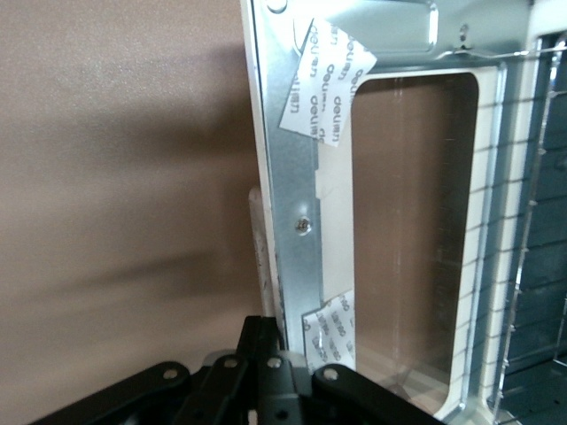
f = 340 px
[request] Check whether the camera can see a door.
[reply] yes
